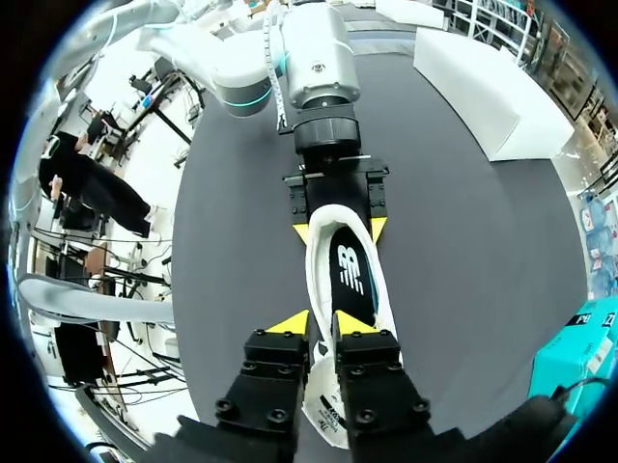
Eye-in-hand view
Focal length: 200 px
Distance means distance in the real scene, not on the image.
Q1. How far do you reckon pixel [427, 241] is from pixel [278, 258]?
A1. 22.2cm

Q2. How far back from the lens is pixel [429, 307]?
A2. 24.2cm

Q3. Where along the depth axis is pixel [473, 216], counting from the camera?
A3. 26.2cm

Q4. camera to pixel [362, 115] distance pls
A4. 35.3cm

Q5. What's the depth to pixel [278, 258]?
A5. 30.1cm

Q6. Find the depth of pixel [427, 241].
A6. 26.7cm

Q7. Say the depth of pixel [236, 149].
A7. 38.8cm

